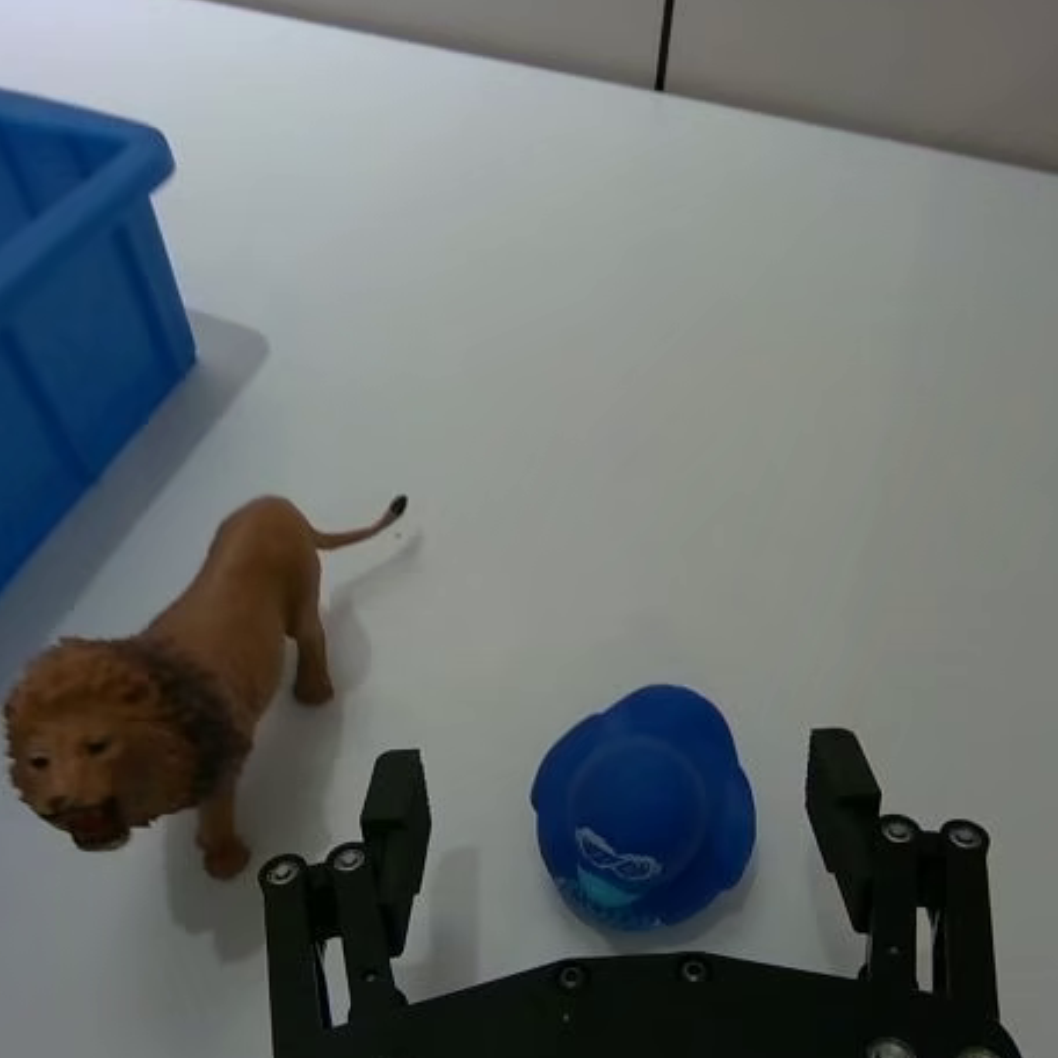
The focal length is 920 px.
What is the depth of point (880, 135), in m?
0.425
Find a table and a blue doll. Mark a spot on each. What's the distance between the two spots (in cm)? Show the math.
Table: pixel (896, 328), depth ≈ 32.8 cm
Blue doll: pixel (641, 801), depth ≈ 16.4 cm
Offset in the image plane ≈ 15.9 cm
Depth offset = 32.8 − 16.4 = 16.4 cm
Straight-line distance = √(offset in the image plane² + depth offset²) = √(15.9² + 16.4²) = 22.8 cm
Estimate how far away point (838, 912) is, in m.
0.195
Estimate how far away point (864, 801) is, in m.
0.155
